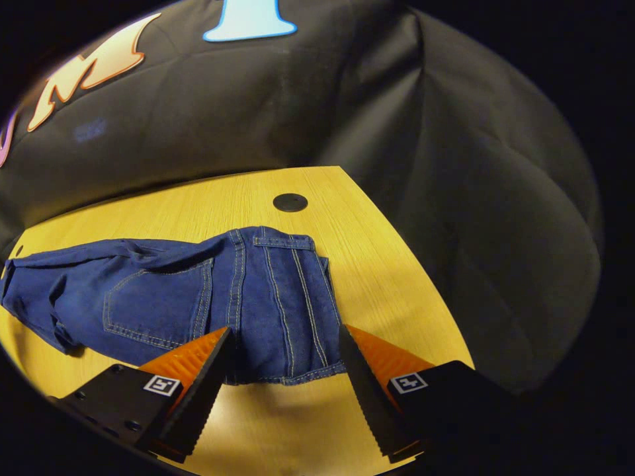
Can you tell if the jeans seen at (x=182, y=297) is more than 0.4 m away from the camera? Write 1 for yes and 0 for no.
0
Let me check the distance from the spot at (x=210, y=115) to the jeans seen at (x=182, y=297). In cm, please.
~36.4 cm
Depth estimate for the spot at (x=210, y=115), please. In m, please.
~0.300 m
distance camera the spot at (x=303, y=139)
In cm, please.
~42.1 cm
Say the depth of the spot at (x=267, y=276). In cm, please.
~19.2 cm
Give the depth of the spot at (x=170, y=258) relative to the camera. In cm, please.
~19.2 cm
